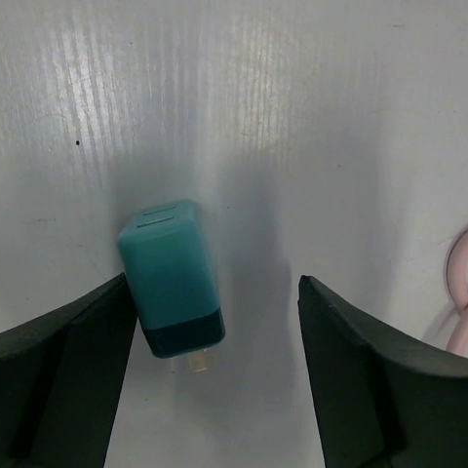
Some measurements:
Horizontally, the teal charger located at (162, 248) is offset from the gripper to the left.
